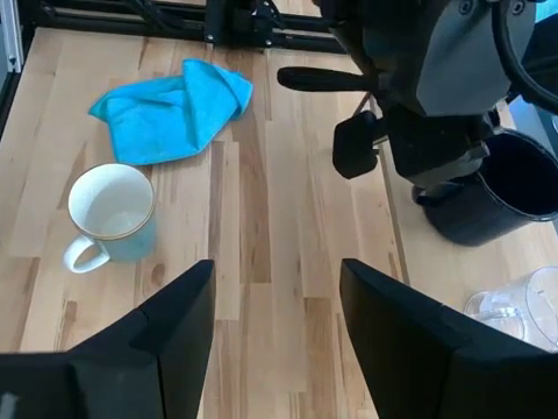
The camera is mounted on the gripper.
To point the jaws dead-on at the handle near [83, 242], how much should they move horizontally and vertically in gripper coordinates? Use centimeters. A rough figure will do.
19 to the left, 12 down
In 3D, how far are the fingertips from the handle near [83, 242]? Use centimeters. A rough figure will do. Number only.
36
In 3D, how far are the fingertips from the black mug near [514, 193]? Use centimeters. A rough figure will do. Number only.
40
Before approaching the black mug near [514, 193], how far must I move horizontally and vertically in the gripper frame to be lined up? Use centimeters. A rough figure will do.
27 to the right, 7 down
